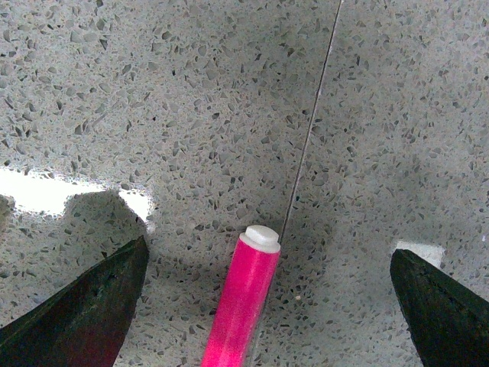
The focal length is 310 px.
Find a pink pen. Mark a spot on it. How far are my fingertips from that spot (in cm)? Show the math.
Where the fingertips would meet: at (268, 255), depth ≈ 10.0 cm
Pink pen: at (257, 252), depth ≈ 10.0 cm
Forward = object depth − fingertip depth = 10.0 − 10.0 = 0.0 cm
Right of the fingertips ≈ -0.4 cm
Down from the fingertips ≈ -0.1 cm
Distance = √(forward² + right² + down²) = √(0.0² + (-0.4)² + (-0.1)²) = 0.4 cm
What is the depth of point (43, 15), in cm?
8.6
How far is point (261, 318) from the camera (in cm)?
11.5
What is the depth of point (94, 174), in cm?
9.4
